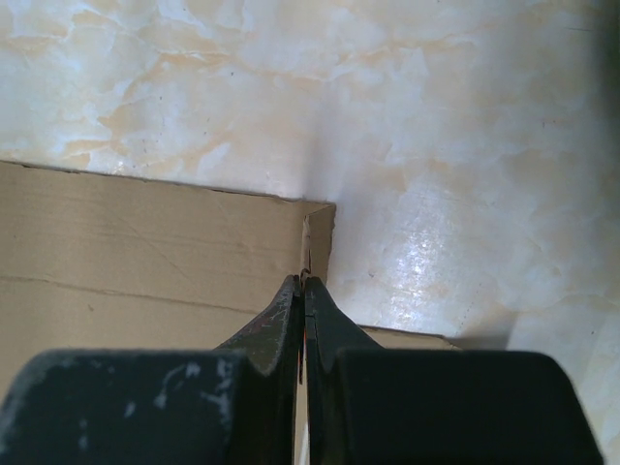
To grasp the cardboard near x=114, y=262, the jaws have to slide left.
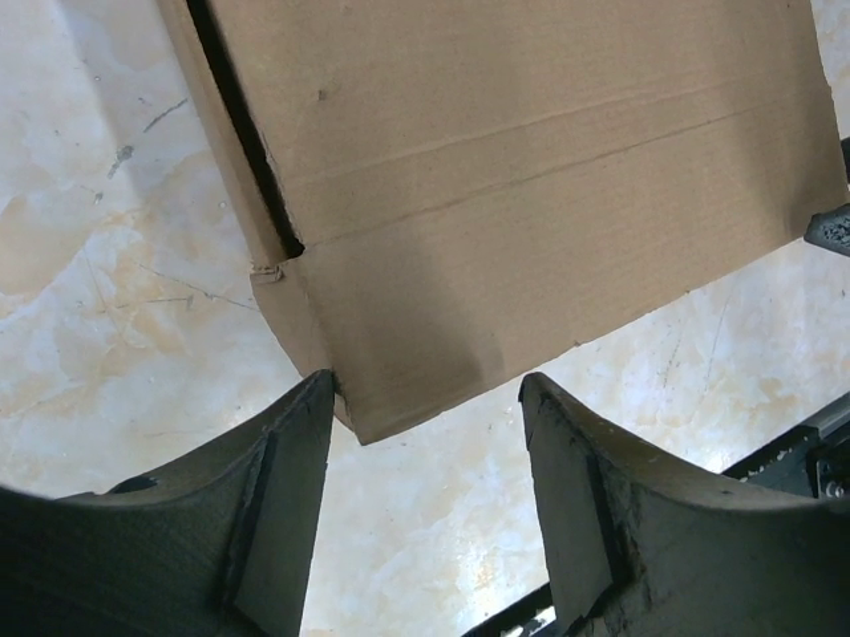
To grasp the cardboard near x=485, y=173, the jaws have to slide right.
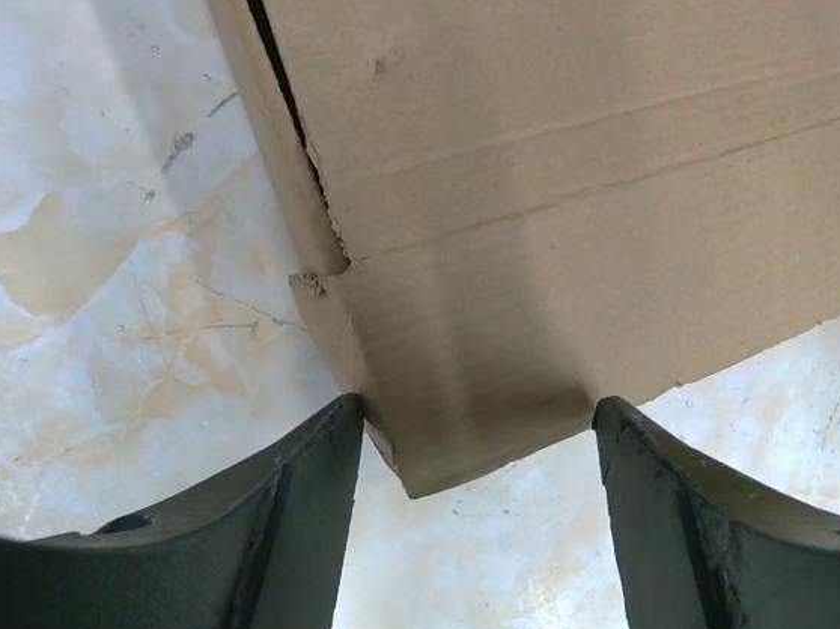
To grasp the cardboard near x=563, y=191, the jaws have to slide right.
